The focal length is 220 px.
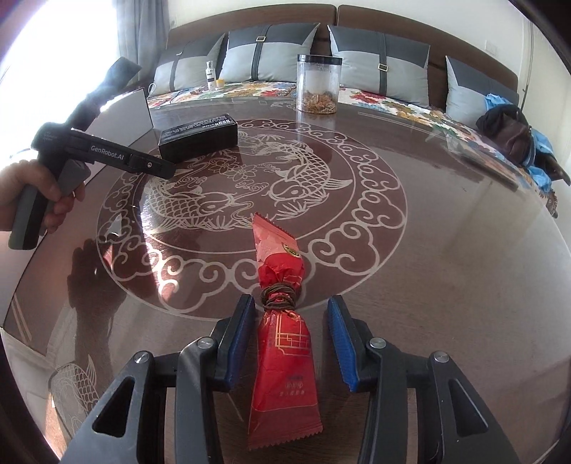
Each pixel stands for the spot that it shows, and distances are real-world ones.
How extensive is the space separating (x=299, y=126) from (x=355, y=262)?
257 mm

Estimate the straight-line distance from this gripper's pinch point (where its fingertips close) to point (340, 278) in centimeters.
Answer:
3.8

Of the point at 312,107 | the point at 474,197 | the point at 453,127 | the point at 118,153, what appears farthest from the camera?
the point at 453,127

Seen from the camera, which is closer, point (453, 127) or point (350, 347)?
point (350, 347)

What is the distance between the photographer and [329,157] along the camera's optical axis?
243 millimetres

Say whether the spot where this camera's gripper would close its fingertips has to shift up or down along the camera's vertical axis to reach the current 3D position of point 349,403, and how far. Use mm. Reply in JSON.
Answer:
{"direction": "down", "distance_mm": 48}

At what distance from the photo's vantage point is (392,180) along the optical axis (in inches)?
8.55

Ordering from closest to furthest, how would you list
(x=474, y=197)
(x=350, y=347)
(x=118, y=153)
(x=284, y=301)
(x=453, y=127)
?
(x=350, y=347)
(x=284, y=301)
(x=118, y=153)
(x=474, y=197)
(x=453, y=127)

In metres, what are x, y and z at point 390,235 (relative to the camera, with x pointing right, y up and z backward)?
(0.083, 0.007, -0.165)

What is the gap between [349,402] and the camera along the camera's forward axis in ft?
0.300

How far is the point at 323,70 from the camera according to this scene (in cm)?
29.4

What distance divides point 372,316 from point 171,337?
0.125 m

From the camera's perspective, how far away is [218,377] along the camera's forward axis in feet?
0.204

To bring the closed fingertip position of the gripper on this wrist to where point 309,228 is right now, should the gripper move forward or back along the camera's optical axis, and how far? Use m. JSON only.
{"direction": "forward", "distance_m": 0.040}

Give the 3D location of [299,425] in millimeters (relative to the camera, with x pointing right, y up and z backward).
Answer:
(5, -78, -71)

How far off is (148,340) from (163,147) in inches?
8.50

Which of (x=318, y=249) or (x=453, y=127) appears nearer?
(x=318, y=249)

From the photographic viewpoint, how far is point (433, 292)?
0.132 metres

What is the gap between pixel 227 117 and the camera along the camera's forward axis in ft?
0.833

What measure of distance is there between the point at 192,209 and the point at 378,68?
1.165m

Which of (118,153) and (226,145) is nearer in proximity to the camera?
(118,153)

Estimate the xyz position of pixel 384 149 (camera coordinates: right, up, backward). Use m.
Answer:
(0.136, 0.134, -0.269)

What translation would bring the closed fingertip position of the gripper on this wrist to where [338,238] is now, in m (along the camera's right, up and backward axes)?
(0.037, 0.041, -0.034)

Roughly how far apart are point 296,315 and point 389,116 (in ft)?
1.575

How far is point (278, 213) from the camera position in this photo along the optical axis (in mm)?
180

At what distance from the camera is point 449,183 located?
0.226 m

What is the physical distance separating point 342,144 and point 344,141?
14 millimetres
